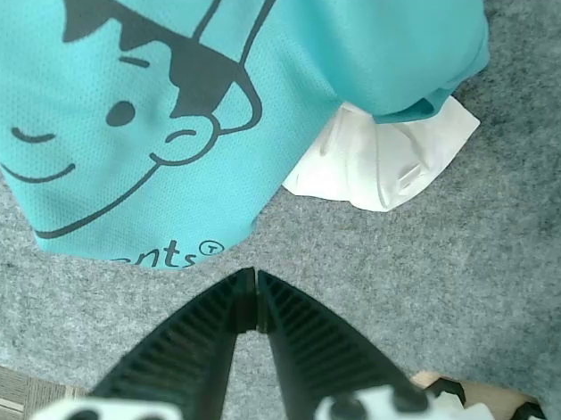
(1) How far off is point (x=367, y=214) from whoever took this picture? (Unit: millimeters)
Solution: 230
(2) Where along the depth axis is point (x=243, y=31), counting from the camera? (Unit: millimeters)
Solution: 122
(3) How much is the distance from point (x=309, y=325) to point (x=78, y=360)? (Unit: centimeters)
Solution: 23.4
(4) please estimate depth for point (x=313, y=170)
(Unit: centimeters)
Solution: 20.2
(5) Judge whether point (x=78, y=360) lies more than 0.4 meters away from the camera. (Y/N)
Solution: N.
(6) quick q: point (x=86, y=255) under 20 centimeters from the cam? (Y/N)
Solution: Y.
